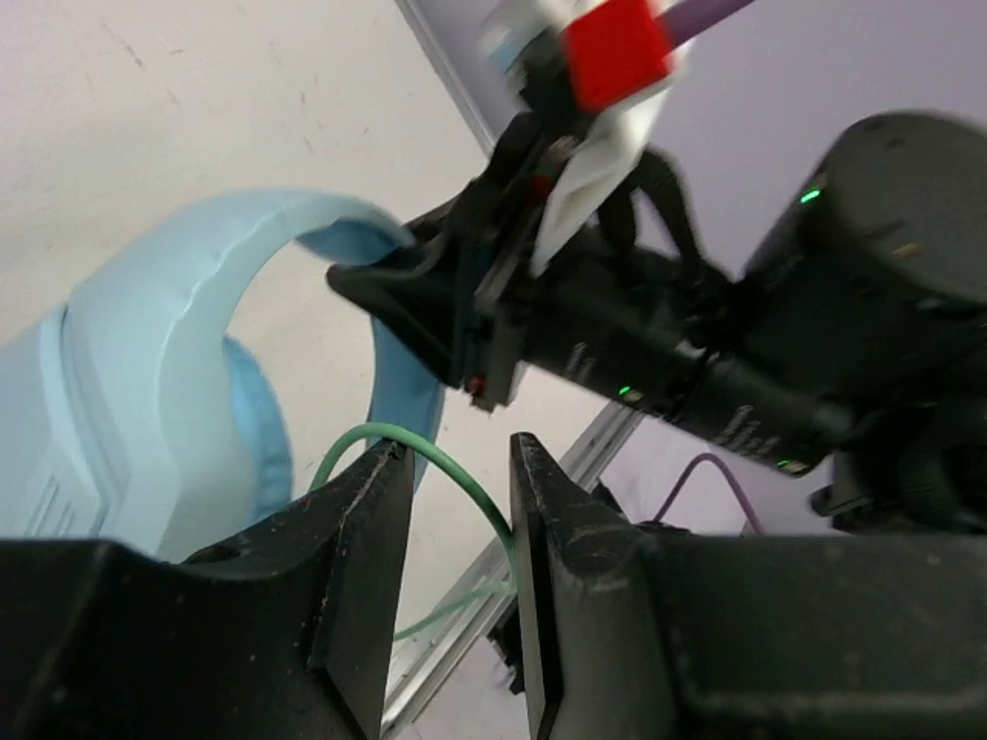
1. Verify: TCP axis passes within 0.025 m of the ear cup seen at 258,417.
No.
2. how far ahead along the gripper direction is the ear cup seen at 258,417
1.3 cm.
